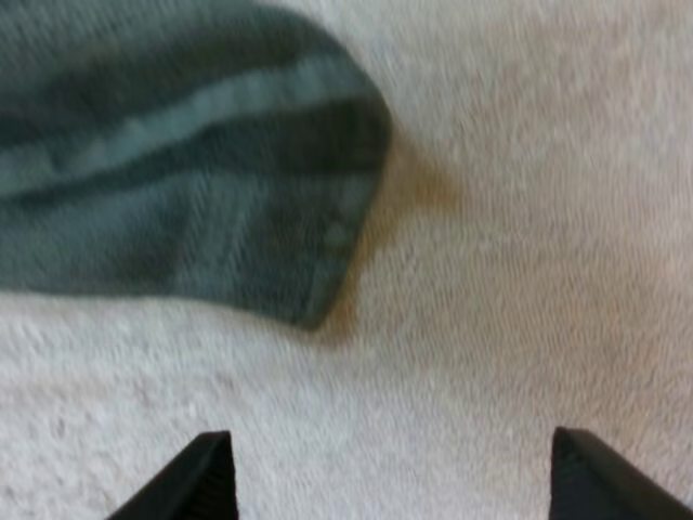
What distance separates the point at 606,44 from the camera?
276 millimetres

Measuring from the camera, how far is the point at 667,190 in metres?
0.282

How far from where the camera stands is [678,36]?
0.921 feet

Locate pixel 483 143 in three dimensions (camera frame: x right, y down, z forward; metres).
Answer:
(0.053, -0.052, 0.271)

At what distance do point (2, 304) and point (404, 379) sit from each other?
0.159 metres

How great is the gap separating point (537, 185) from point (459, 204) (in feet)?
0.110

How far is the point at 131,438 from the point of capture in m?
0.262

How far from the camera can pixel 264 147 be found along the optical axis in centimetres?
26.3

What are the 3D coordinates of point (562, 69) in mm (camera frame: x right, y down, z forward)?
(86, -83, 274)

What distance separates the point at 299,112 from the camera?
0.263 m

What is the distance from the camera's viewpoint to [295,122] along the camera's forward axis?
0.263m

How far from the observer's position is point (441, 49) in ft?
0.876

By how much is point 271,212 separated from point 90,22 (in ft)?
0.321

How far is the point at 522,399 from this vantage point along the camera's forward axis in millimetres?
279

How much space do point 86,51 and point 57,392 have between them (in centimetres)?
13.1

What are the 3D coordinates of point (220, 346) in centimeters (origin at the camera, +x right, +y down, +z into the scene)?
(-5.3, 3.0, 26.3)

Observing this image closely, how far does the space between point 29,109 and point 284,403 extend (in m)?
0.148

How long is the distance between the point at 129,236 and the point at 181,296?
30 mm
